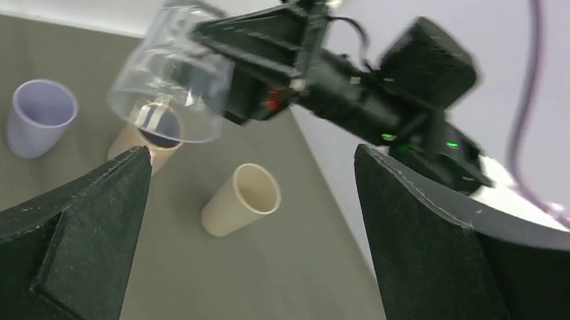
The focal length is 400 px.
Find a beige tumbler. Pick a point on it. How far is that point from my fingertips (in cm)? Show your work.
Where the fingertips would meet: at (251, 154), depth: about 14.9 cm
Beige tumbler: at (234, 202), depth: about 61.0 cm
Ahead = object depth - fingertip depth = 61.0 - 14.9 = 46.1 cm
Right of the fingertips: about -2.4 cm
Down from the fingertips: about 13.2 cm
Distance = sqrt(ahead^2 + right^2 + down^2) = sqrt(46.1^2 + (-2.4)^2 + 13.2^2) = 48.0 cm
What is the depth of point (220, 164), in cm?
79.4
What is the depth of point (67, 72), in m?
0.709
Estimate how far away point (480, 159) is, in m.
0.365
